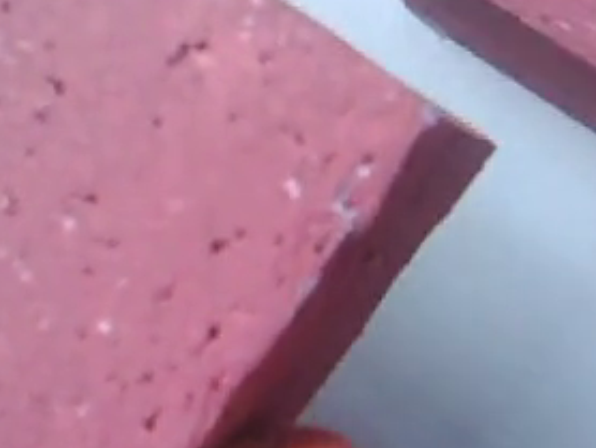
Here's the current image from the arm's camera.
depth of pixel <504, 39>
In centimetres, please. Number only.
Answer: 24.5
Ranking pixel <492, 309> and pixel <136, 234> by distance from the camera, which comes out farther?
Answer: pixel <492, 309>
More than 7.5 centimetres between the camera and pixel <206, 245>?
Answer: Yes.
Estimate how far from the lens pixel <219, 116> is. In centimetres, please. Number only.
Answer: 10.5
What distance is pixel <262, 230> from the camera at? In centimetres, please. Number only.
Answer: 10.4
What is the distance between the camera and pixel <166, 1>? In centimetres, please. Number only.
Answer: 10.7
